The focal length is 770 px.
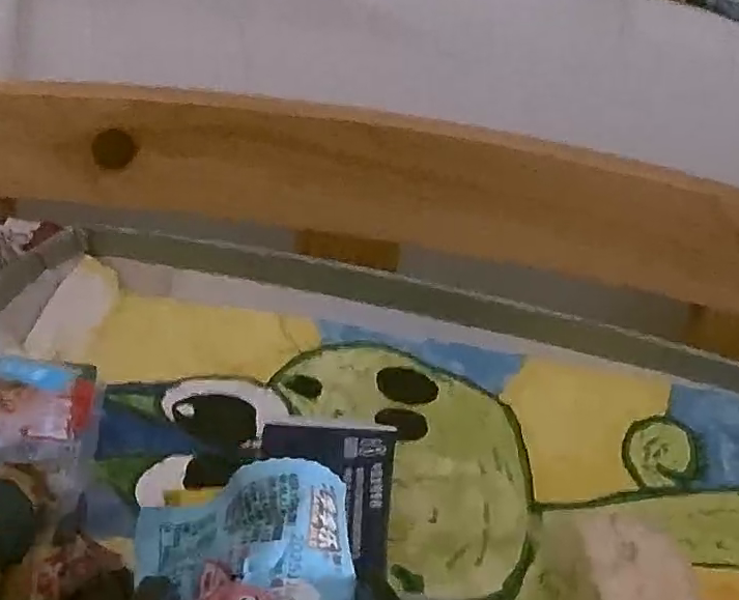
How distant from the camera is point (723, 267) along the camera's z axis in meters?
0.330

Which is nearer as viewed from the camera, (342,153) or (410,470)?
(410,470)

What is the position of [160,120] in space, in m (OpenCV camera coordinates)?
(-0.089, -0.080, 0.324)

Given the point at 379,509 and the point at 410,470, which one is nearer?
the point at 379,509

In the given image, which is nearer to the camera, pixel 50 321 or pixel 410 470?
pixel 410 470

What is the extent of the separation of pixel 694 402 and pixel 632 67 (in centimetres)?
17.3

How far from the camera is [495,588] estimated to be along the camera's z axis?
0.229 m

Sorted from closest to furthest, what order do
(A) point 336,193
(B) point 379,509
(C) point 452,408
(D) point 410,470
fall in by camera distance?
(B) point 379,509 → (D) point 410,470 → (C) point 452,408 → (A) point 336,193

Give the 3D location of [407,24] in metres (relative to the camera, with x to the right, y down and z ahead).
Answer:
(0.022, -0.139, 0.375)

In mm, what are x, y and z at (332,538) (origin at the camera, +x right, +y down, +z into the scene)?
(-6, 42, 132)

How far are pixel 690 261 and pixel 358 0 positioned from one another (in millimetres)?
202

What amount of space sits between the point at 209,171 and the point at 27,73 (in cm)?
14.3

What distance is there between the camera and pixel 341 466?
236 millimetres

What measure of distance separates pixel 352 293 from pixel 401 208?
0.042 metres

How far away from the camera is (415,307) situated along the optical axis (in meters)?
0.335

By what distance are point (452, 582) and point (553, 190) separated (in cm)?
17.5

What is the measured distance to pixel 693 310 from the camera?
0.336 metres

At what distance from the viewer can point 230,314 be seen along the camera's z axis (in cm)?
33.5

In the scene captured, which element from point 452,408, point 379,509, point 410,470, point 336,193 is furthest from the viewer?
point 336,193

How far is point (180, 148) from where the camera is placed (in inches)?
12.89

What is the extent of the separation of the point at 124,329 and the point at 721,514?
25.8 cm

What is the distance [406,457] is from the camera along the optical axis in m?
0.278

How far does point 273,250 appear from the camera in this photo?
33.7 centimetres
